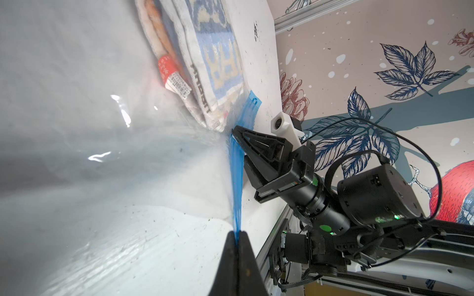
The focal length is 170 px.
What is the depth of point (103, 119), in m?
0.105
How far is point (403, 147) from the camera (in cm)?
54.8
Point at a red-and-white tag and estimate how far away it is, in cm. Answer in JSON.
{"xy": [175, 83], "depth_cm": 14.9}
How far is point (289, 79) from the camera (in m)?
0.744
